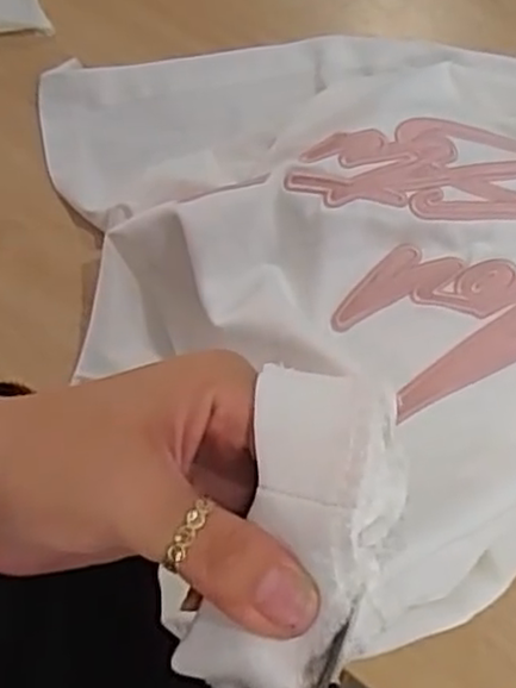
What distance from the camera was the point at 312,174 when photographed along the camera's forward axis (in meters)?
0.395

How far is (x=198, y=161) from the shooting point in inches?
18.99

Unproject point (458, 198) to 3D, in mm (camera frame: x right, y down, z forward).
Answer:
(109, -79, 398)

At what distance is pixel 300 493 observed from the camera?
0.697 ft

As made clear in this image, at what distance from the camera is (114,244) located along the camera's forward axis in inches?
17.76

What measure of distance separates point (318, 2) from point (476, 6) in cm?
12.1

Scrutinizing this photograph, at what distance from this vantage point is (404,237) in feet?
1.275

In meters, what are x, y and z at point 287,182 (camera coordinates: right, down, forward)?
(0.016, -0.086, 0.399)

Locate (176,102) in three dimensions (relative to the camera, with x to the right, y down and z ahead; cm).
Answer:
(-5.6, -16.6, 51.5)

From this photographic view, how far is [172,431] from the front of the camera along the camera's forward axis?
0.229m

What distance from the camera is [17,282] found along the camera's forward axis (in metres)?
0.488

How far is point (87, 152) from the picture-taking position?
50.7cm

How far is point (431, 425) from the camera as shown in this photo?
32.7 cm
